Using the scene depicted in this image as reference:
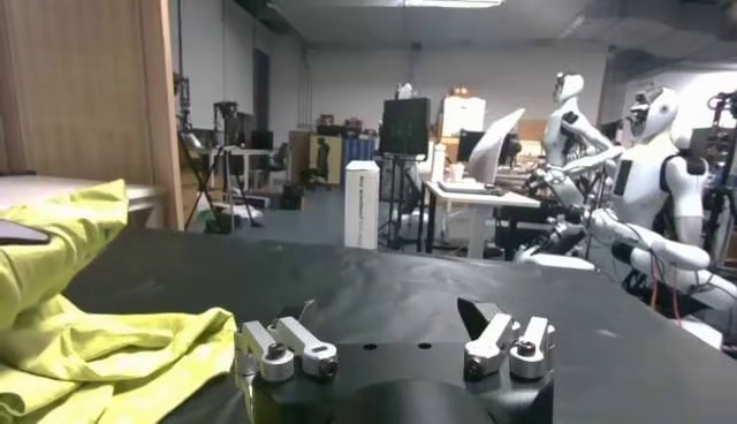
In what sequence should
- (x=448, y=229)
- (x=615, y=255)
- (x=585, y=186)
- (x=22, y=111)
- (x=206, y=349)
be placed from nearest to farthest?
(x=206, y=349), (x=22, y=111), (x=615, y=255), (x=585, y=186), (x=448, y=229)

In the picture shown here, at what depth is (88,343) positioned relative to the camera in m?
0.285

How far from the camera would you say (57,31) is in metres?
1.424

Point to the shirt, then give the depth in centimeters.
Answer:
[104,346], 29.3 centimeters

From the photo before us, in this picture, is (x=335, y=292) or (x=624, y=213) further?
(x=624, y=213)

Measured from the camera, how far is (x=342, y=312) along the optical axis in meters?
0.415

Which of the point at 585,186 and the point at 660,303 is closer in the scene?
the point at 660,303

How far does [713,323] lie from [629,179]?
2.616 ft

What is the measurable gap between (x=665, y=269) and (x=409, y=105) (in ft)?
4.846

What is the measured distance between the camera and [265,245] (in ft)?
2.105

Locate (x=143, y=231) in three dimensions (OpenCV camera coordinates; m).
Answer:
(-0.414, 0.023, 0.684)

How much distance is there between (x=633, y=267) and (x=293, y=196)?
168.33 inches

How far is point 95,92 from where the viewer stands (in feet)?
4.831

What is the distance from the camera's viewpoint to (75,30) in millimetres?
1425

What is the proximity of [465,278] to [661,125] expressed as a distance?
1.629 metres

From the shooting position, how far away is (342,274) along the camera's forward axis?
0.528 meters

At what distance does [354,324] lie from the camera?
1.280 ft

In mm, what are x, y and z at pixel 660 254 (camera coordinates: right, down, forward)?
(1108, 136, 1438)
